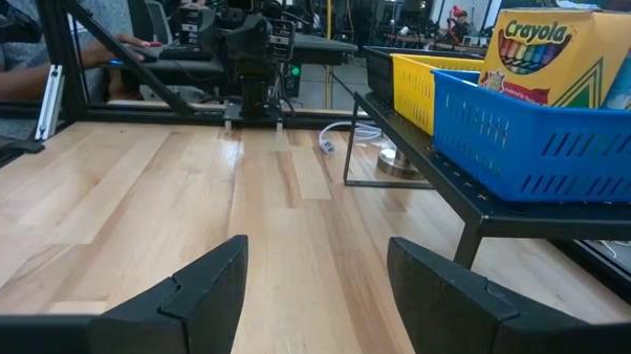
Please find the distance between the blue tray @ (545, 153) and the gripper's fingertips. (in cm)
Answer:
About 14.3 centimeters.
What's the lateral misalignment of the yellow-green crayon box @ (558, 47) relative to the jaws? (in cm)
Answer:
Probably 13.3 centimeters to the right.
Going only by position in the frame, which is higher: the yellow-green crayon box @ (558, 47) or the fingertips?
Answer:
The yellow-green crayon box @ (558, 47) is higher in the frame.
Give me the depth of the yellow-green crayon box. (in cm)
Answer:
18.2 centimeters from the camera.
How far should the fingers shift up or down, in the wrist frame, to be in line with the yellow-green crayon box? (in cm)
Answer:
You need 6.4 centimeters up.
